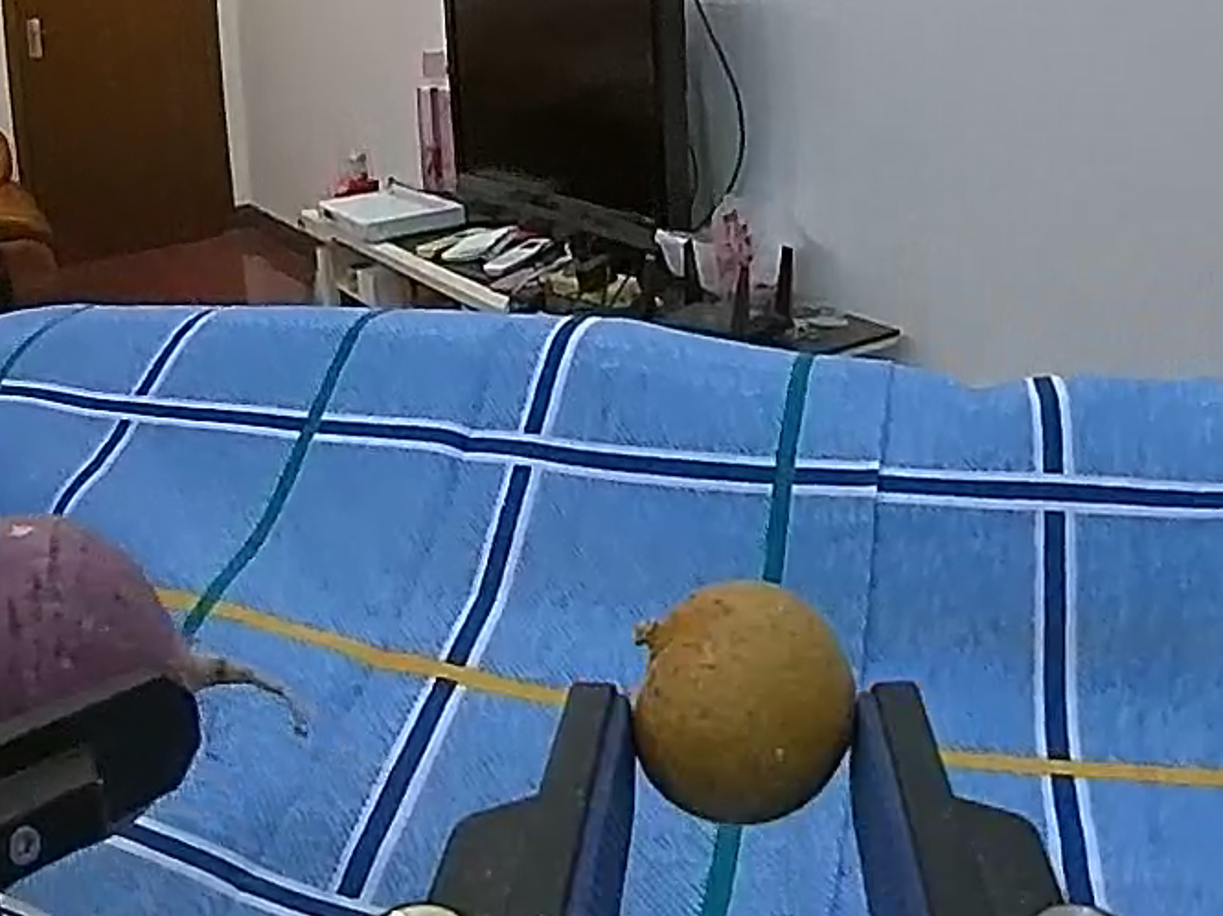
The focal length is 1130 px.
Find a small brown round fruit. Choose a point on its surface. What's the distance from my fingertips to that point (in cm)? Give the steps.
Where the fingertips would meet: pixel (743, 738), depth ≈ 12.9 cm
Small brown round fruit: pixel (743, 699), depth ≈ 11.3 cm
Ahead = object depth - fingertip depth = 11.3 - 12.9 = -1.6 cm
Right of the fingertips ≈ 0.0 cm
Down from the fingertips ≈ -0.9 cm
Straight-line distance = √(ahead² + right² + down²) = √((-1.6)² + 0.0² + (-0.9)²) = 1.8 cm
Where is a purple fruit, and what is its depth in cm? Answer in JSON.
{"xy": [30, 617], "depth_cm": 13.3}
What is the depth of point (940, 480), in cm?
30.3
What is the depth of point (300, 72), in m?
3.386
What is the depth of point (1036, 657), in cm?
27.8
